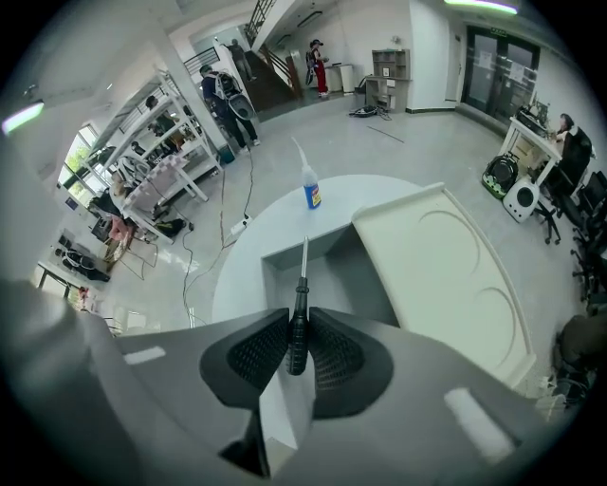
Operator: Tell me the distance from the viewpoint to the spot at column 340, row 121.
Robot: 2.13 metres
Operator: how far away is the spot at column 252, row 201 from the spot at column 187, row 256
Robot: 1.06 metres
Operator: The spot at column 289, row 209 nearer to the lens than the spot at column 309, row 158? Reply YES or NO.
Robot: YES
Operator: What distance is the spot at column 244, row 141 from the camera at?
Robot: 2.38 metres
Operator: What distance separates the spot at column 187, row 256 from the camera?
Robot: 1.50 metres
Operator: What's the camera depth reading for the spot at column 252, row 201?
Robot: 1.59 metres
